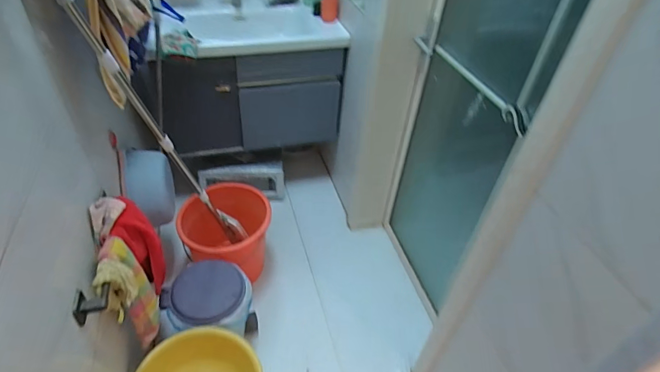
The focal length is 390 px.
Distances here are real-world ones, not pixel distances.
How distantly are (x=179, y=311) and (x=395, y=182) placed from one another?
0.986 metres

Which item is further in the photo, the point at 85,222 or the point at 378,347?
the point at 378,347

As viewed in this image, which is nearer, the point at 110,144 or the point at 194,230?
the point at 110,144

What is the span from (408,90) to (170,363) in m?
1.155

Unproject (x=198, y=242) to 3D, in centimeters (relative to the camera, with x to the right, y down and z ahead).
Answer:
(-50.2, 21.5, 148.2)

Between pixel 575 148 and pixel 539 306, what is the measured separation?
0.330 metres

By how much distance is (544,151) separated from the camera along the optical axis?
0.724m

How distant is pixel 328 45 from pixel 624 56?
3.792 ft

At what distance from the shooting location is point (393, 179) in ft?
5.575

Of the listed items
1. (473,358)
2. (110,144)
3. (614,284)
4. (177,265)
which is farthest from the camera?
(177,265)

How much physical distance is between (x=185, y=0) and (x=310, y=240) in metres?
1.186

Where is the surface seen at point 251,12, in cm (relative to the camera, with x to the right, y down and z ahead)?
(-34.2, -75.6, 170.6)

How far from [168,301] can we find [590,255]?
1.132 m

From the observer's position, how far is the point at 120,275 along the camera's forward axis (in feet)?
2.950

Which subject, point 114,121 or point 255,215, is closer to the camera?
point 114,121

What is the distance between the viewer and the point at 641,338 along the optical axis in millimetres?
615

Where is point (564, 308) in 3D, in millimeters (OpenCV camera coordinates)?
(431, 227, 749)

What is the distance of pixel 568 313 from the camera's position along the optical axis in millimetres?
743

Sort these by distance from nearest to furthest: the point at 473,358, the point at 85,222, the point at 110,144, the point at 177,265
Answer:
the point at 85,222 → the point at 473,358 → the point at 110,144 → the point at 177,265

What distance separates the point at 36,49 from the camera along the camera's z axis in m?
0.772

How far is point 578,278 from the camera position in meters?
0.707

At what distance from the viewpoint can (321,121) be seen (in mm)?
1815

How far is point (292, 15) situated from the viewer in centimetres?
172.0
